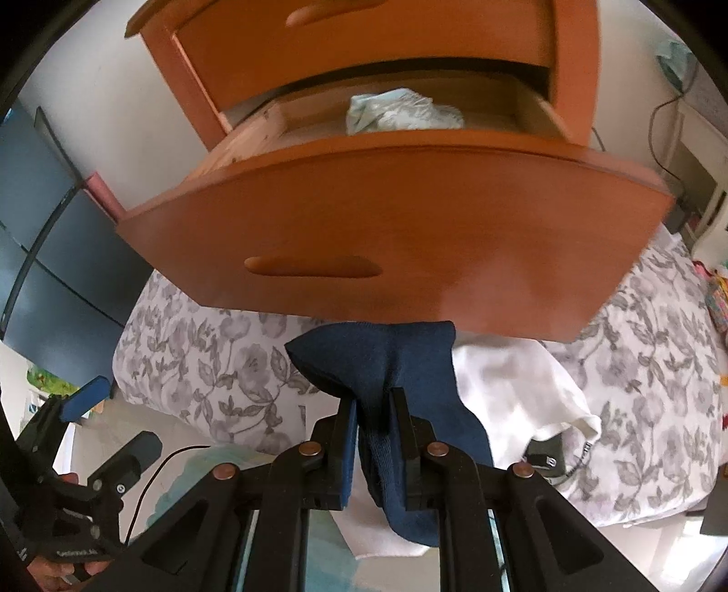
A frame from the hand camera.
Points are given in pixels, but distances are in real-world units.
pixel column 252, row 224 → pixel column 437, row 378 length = 0.132 m
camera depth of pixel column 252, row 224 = 0.142 m
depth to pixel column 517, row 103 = 0.231 m
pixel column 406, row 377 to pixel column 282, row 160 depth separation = 0.027 m
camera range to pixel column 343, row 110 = 0.322 m
